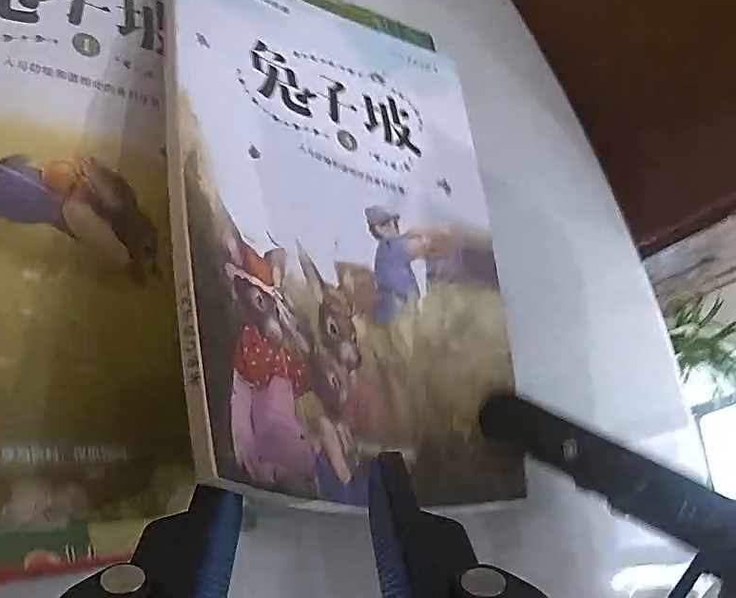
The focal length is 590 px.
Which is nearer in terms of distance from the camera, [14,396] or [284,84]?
[14,396]

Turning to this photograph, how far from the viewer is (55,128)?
135mm

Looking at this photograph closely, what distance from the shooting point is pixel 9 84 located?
12.9 cm

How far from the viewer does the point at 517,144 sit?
32.2 cm

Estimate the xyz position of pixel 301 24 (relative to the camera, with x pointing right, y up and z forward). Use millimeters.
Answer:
(-26, 117, 228)

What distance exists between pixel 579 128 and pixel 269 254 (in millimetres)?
298

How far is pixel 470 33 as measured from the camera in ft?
1.137

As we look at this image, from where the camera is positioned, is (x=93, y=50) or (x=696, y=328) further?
(x=696, y=328)

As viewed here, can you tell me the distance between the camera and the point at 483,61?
0.340 m

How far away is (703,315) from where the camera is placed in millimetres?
1349

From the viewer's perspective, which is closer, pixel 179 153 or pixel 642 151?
pixel 179 153

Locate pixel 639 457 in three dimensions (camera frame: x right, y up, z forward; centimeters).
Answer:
(7.7, -4.3, 14.7)

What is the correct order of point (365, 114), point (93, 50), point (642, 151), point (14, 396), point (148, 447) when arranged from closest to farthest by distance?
point (14, 396) < point (148, 447) < point (93, 50) < point (365, 114) < point (642, 151)

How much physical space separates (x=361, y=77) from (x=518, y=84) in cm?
15.7

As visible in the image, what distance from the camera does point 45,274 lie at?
123mm

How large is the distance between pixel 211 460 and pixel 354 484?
0.169 feet

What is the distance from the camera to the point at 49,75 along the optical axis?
0.138m

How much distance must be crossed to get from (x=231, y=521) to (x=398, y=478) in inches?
1.32

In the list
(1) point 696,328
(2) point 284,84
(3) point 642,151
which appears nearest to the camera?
(2) point 284,84

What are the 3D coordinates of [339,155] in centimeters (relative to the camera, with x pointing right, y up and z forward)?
(-1.0, 5.3, 21.0)

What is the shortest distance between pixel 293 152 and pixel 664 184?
0.288m

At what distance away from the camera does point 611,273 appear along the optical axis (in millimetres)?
331

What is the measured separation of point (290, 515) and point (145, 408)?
64 mm
